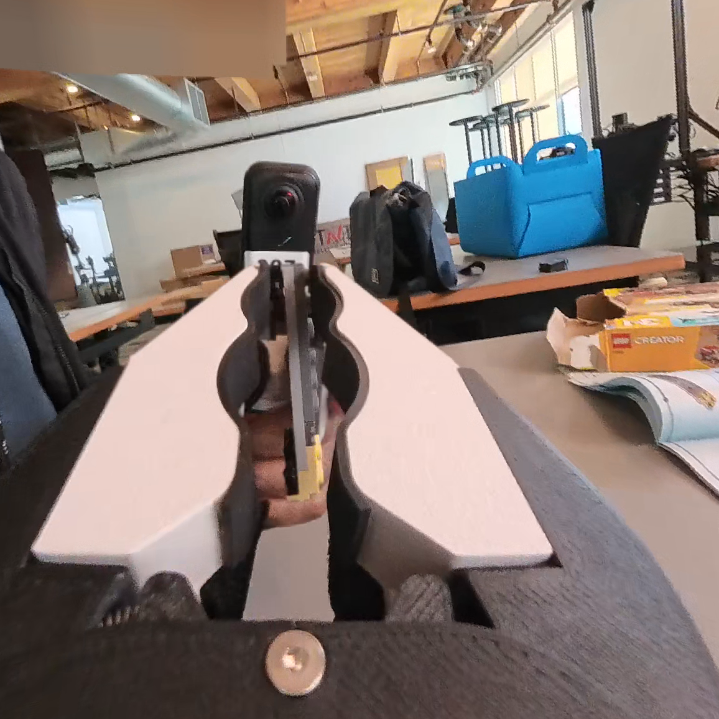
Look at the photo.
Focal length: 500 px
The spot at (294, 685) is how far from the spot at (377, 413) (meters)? The straight-line distance between the spot at (377, 413) and the spot at (294, 685) is 0.042 m.
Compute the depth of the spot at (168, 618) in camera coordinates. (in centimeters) Measured from the camera, the spot at (168, 618) is 5.7 cm away.
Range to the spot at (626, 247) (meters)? Looking through the camera, the spot at (626, 247) is about 1.458 m away.
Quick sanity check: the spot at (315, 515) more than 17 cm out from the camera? yes
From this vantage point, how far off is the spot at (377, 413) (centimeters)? In camera coordinates, the spot at (377, 413) has a depth of 8.8 cm.
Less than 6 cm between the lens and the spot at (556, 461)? no
